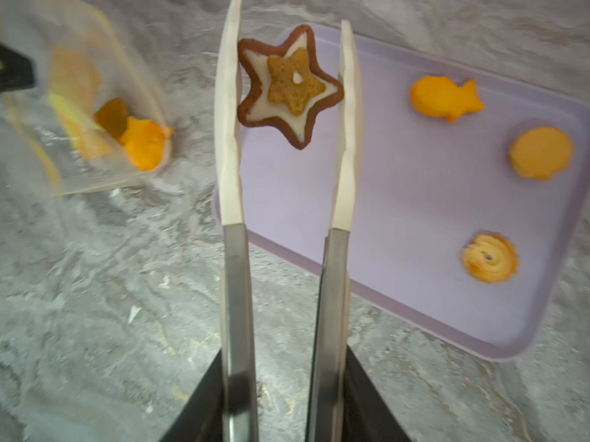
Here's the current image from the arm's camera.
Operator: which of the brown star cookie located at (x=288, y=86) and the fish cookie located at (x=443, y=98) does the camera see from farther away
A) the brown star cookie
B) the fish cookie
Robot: B
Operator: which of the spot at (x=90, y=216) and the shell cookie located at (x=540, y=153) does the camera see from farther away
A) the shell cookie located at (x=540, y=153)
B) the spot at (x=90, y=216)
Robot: B
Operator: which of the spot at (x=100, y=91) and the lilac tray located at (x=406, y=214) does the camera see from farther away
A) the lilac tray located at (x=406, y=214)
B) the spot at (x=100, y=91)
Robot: B
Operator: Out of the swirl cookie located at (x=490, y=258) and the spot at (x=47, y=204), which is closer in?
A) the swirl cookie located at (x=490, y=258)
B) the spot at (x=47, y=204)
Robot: A
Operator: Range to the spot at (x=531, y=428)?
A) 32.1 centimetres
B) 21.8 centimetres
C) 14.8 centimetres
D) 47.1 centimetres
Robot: B
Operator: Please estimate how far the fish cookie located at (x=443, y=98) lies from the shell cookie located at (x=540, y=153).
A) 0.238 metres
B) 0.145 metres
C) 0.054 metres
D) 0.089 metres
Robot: D
